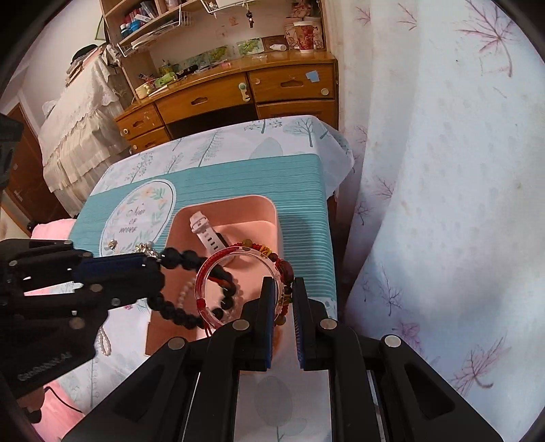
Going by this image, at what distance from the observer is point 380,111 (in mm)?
297

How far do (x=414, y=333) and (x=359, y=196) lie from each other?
34.6 cm

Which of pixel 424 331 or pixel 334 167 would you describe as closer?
pixel 424 331

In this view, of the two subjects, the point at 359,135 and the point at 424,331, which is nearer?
the point at 424,331

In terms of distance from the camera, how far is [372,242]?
0.549m

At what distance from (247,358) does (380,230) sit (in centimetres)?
30.2

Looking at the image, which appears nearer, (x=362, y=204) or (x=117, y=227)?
(x=117, y=227)

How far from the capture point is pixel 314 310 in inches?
3.64

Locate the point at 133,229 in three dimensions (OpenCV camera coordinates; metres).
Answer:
(-0.267, -0.008, 0.309)

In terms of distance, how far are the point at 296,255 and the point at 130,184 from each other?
0.445m

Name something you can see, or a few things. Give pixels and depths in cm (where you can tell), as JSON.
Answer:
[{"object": "pink tray", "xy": [225, 202], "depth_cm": 23.8}, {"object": "wooden desk", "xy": [238, 91], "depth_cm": 72.7}, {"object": "pearl strand", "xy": [104, 340]}]

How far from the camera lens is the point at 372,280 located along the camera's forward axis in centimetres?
36.3

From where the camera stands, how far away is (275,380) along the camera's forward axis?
16.3 cm

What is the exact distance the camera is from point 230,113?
0.825 metres

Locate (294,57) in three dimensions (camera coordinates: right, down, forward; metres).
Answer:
(0.055, -0.730, 0.636)

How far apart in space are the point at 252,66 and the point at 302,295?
2.917ft

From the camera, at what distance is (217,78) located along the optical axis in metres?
0.671

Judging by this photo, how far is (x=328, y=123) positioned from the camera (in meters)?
0.826
